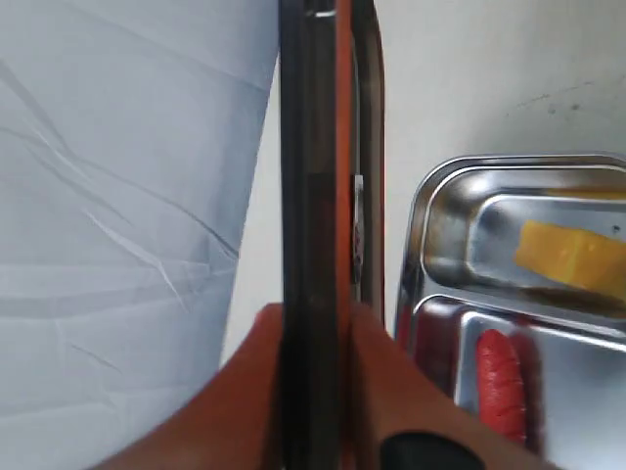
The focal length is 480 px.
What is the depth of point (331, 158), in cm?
8.8
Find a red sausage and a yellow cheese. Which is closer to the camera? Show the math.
Red sausage: pixel (501, 387), depth ≈ 30.7 cm
Yellow cheese: pixel (579, 258), depth ≈ 27.1 cm
Compare the depths: 27.1 < 30.7
Answer: yellow cheese
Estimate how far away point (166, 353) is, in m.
0.580
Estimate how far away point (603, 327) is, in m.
0.252
